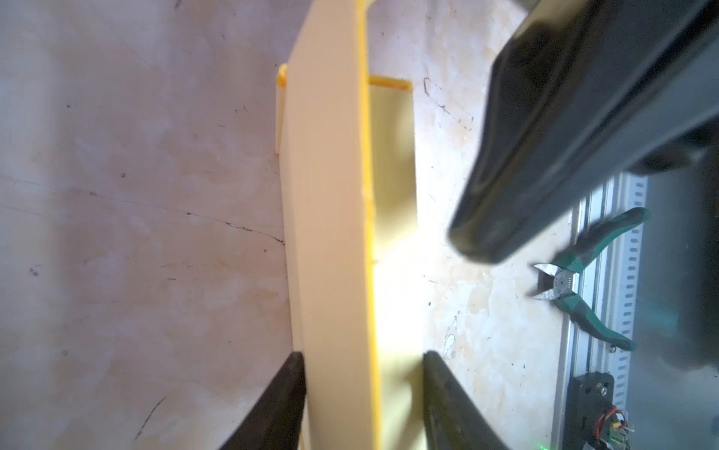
At what distance from the camera does the green-handled pliers appear?
Answer:
roughly 0.255 m
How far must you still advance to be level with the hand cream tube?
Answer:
not in frame
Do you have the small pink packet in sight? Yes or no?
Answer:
no
